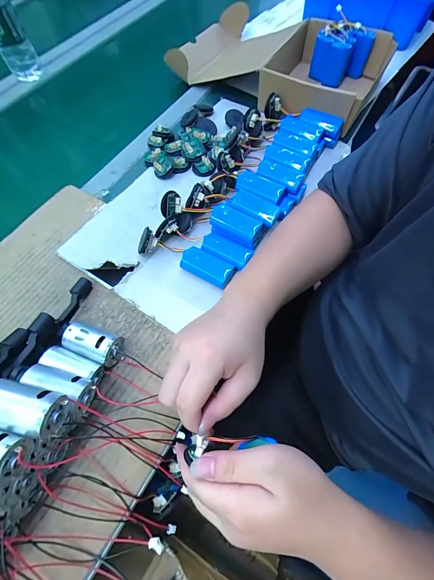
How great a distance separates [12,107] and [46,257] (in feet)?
1.378

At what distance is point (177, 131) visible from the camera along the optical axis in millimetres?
489

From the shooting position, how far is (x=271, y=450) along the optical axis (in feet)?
0.696

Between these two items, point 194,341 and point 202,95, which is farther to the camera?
point 202,95

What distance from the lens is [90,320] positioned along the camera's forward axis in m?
0.344

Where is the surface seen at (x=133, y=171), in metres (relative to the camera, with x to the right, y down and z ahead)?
(-0.141, -0.200, 0.464)

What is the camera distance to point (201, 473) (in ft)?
0.700

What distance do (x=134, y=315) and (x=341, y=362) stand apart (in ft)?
0.842

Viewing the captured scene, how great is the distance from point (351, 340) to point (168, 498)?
0.908 feet

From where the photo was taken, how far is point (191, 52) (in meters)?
0.555

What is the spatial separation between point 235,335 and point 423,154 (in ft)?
0.729

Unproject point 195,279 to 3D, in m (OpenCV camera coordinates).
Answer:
(-0.029, -0.014, 0.367)

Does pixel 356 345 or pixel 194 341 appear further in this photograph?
pixel 356 345

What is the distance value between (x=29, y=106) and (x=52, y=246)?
0.438 m

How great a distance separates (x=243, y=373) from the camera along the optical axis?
23.9 cm

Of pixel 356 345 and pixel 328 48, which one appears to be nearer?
pixel 356 345

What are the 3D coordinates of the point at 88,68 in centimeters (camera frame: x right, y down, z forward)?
(-31.4, -54.0, 67.1)

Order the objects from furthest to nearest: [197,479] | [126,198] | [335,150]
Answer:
[335,150] > [126,198] > [197,479]

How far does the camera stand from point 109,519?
0.257m

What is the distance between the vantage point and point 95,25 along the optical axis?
2.302ft

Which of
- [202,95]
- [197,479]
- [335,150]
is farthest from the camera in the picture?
[202,95]

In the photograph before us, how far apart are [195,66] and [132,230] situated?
41.6 cm

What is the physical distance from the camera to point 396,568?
191 mm
